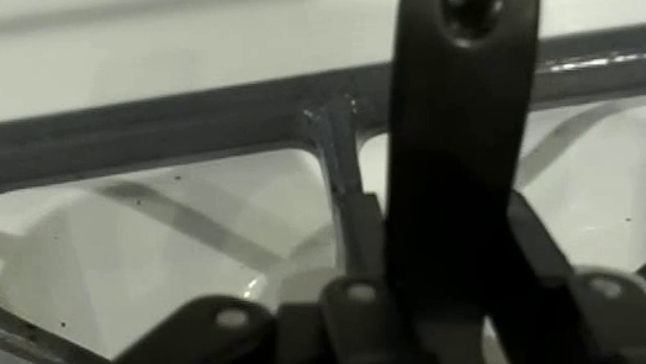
the grate at (122, 140) depth from viewpoint - 0.216 m.
the surface at (412, 347) depth value - 0.108 m.
the surface at (126, 77) ↔ the grate at (122, 140) distance - 0.015 m.
farthest of the dark handle at (467, 99) and the surface at (634, 346) - The dark handle at (467, 99).
camera range gap the surface at (211, 172) over the surface at (295, 16) - 0.049 m.
distance from camera to the surface at (72, 222) - 0.263 m.
